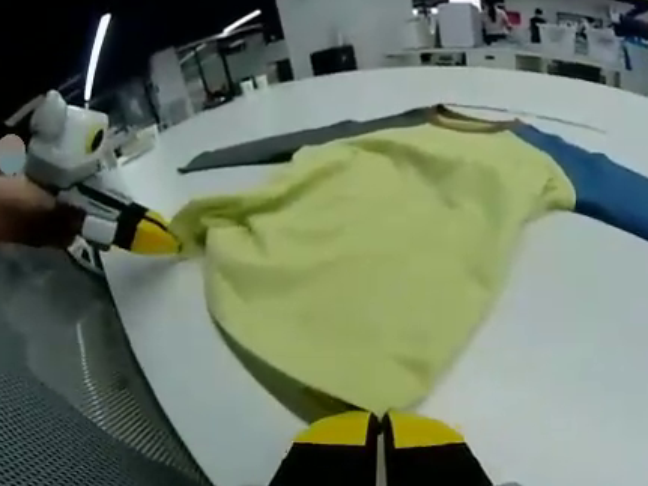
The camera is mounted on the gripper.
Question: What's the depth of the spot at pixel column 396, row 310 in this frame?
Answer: 159 millimetres

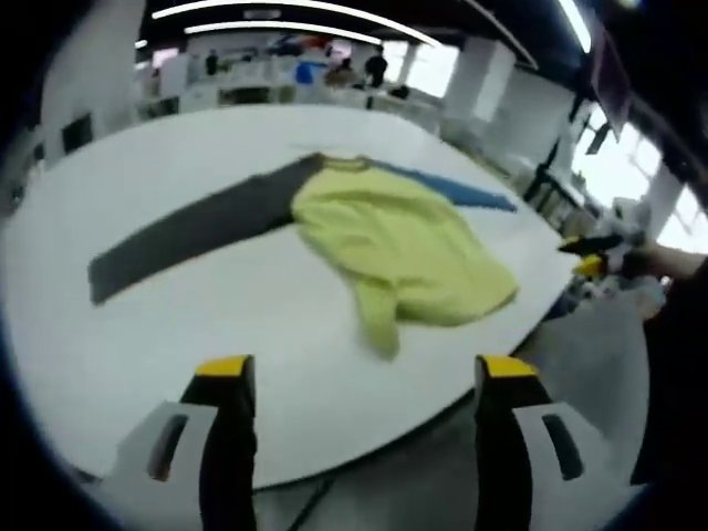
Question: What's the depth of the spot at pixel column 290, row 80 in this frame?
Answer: 1803 millimetres

